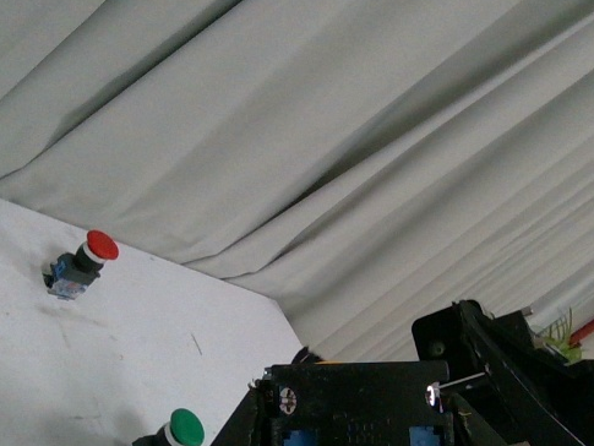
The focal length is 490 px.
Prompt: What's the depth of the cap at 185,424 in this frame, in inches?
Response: Around 17.2 inches.

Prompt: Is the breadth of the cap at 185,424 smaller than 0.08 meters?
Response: Yes.

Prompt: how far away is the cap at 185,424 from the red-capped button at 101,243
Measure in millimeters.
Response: Roughly 209 millimeters.

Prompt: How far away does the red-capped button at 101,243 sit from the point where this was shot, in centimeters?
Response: Estimated at 50.3 centimeters.

